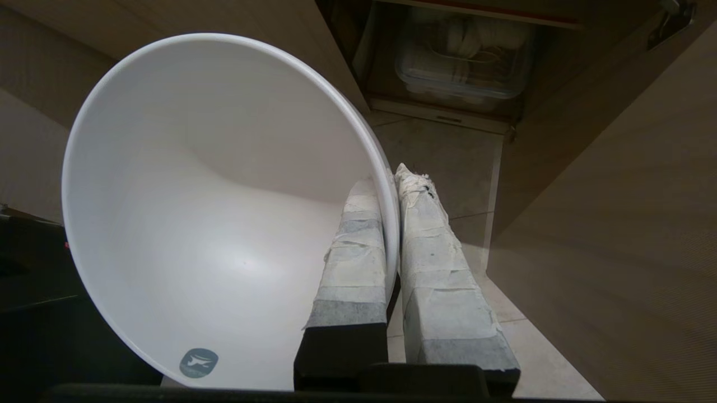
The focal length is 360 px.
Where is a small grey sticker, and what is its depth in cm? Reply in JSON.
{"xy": [198, 363], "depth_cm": 13.7}
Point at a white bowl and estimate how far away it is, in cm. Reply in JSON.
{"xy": [213, 224], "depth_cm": 16.8}
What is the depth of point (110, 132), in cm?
12.7
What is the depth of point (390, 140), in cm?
114.1
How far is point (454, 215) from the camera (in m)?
1.122
